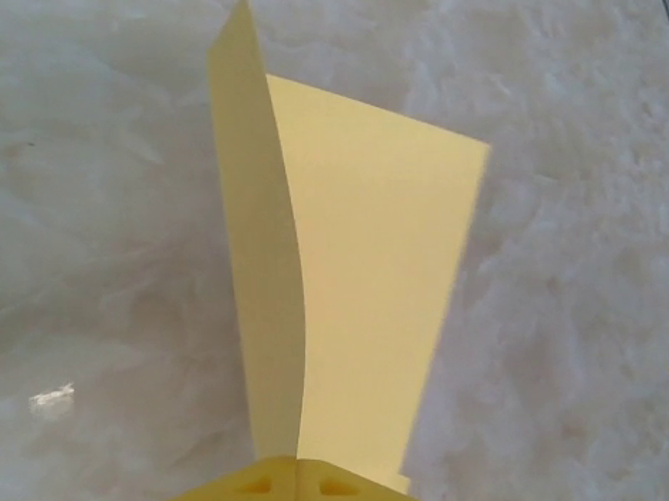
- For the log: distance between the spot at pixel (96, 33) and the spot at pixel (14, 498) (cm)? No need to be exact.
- 18 centimetres or so.
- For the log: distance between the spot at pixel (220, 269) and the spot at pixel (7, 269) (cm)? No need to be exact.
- 8 centimetres or so.
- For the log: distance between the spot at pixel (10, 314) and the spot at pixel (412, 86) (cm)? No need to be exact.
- 23 centimetres or so.
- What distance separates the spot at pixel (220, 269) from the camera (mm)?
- About 228 millimetres from the camera.
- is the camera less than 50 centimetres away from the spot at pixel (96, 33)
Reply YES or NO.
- YES
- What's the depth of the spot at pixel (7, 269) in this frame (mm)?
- Depth: 185 millimetres.
